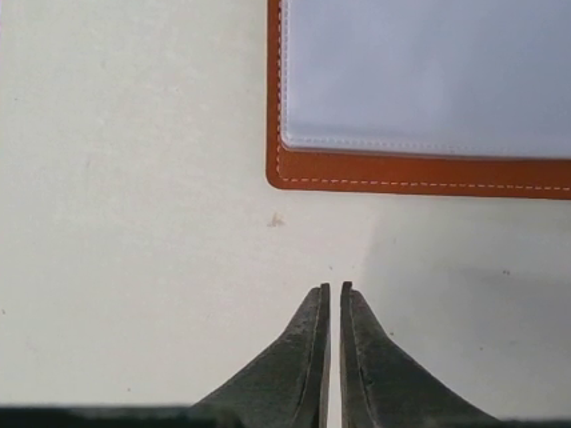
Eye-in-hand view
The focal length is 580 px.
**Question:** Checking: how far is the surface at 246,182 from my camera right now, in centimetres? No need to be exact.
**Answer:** About 18 cm from the camera.

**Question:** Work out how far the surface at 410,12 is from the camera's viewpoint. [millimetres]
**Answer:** The camera is 148 mm from the surface at 410,12.

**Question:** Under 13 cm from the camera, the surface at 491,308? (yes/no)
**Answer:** no

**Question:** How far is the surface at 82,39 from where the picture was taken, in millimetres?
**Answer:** That's 168 mm.

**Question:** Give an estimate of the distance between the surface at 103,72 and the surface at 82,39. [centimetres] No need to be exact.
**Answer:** About 1 cm, straight-line.

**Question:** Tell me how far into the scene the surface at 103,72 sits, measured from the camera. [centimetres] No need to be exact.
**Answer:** About 17 cm.

